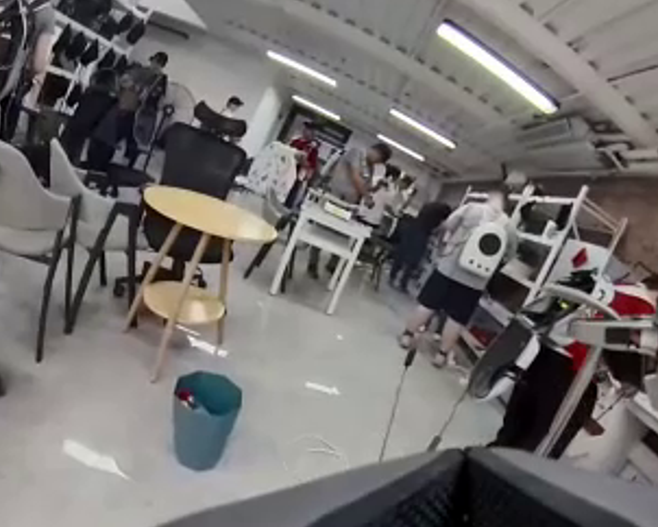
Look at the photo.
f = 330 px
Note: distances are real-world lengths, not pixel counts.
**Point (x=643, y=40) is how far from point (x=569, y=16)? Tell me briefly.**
55 cm

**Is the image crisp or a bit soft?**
a bit soft and blurry

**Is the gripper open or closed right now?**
I can't tell, since no gripper fingers are clearly visible in this view.

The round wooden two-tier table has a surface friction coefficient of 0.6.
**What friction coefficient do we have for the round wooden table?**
0.6

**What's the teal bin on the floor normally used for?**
holding trash

